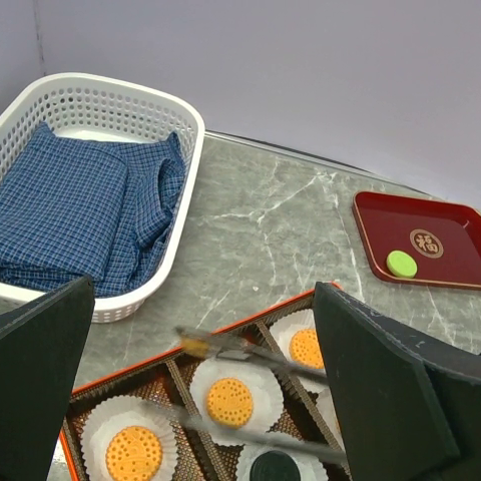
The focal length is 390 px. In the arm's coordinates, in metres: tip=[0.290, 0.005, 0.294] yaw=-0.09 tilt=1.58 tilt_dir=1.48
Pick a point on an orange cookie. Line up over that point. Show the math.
Orange cookie: pixel (133, 453)
Going straight down, the gripper lands at: (147, 448)
Gap right in the picture ≈ -0.012 m
Gap up in the picture ≈ -0.005 m
Picture right, in the arm's axes = (cos(yaw), sin(yaw)) = (cos(-0.09), sin(-0.09)) = (0.996, -0.090)
Picture up, in the arm's axes = (-sin(yaw), cos(yaw)) = (0.090, 0.996)
Move = gap right · picture right + gap up · picture up = -0.012 · (0.996, -0.090) + (-0.005) · (0.090, 0.996) = (-0.012, -0.004) m
Goal = tip + move = (0.290, 0.005) + (-0.012, -0.004) = (0.278, 0.001) m
Length of the move = √((-0.012)² + (-0.004)²) = 0.013 m
Already lined up (within 0.02 m)? 0.013 < 0.02, so yes
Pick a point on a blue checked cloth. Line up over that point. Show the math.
Blue checked cloth: pixel (80, 207)
Going straight down, the gripper lands at: (147, 448)
Gap right in the picture ≈ -0.111 m
Gap up in the picture ≈ 0.239 m
Picture right, in the arm's axes = (cos(yaw), sin(yaw)) = (cos(-0.09), sin(-0.09)) = (0.996, -0.090)
Picture up, in the arm's axes = (-sin(yaw), cos(yaw)) = (0.090, 0.996)
Move = gap right · picture right + gap up · picture up = -0.111 · (0.996, -0.090) + 0.239 · (0.090, 0.996) = (-0.089, 0.248) m
Goal = tip + move = (0.290, 0.005) + (-0.089, 0.248) = (0.201, 0.253) m
Length of the move = √((-0.089)² + 0.248²) = 0.263 m
Already lined up (within 0.02 m)? 0.263 ≥ 0.02, so no
